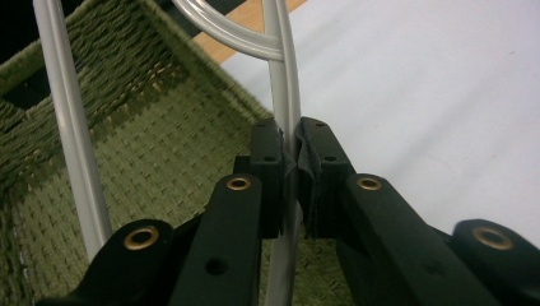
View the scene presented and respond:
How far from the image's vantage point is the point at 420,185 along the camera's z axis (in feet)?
0.786

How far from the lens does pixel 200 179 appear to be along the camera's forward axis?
27.6 cm

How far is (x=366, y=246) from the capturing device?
2.54 inches

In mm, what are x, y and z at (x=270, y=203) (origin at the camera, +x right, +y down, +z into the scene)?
(0, 15, 84)

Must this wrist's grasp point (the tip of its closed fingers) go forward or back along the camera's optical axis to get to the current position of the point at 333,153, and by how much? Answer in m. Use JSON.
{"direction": "back", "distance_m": 0.021}

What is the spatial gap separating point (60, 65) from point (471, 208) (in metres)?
0.281

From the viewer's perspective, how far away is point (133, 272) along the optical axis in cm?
5.4

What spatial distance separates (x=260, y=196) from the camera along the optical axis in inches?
2.82

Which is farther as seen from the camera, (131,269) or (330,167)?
(330,167)

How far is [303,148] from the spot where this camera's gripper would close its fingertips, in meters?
0.012

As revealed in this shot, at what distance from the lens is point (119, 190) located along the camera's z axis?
288 millimetres

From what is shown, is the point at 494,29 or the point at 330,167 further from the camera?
the point at 494,29

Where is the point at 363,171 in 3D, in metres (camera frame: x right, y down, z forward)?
(0.086, 0.017, 0.255)

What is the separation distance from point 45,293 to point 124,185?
0.117 metres

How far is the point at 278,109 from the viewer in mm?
107

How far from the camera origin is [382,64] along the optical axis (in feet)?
1.000

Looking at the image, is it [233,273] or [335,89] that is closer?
[233,273]

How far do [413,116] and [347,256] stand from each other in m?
0.233

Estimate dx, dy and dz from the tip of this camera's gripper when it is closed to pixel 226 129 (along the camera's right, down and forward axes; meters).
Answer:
(-0.052, -0.021, 0.189)

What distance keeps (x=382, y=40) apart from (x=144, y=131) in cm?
29.5

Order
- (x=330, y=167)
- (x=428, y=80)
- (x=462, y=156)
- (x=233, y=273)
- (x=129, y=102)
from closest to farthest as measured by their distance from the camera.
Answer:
(x=233, y=273), (x=330, y=167), (x=462, y=156), (x=428, y=80), (x=129, y=102)

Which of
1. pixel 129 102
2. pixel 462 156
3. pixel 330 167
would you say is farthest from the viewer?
pixel 129 102

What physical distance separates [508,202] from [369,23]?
0.238 meters

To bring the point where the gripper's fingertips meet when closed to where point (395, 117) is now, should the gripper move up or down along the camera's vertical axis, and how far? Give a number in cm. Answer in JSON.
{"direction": "up", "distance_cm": 3.0}

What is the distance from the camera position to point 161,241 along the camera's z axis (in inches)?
2.41

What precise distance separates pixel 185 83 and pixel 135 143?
9.1 centimetres

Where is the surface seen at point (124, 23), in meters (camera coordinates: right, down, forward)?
(-0.155, -0.137, 0.290)
